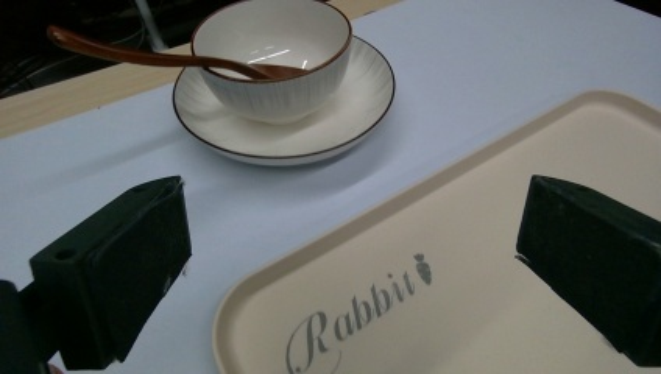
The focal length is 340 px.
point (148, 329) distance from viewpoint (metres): 0.191
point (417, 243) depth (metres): 0.220
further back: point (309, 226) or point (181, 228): point (309, 226)
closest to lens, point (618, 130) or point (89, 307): point (89, 307)
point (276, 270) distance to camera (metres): 0.202
